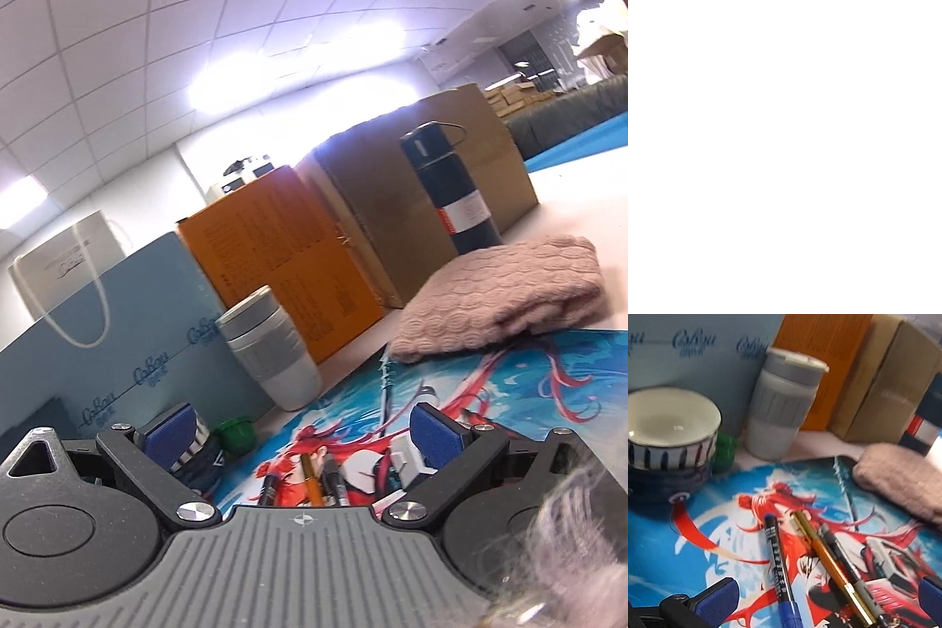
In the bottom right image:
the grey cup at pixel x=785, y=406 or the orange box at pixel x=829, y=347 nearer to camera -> The grey cup.
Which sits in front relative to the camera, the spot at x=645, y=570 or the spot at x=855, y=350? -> The spot at x=645, y=570.
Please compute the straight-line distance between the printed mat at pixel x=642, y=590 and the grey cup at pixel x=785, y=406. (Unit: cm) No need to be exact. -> 26 centimeters.
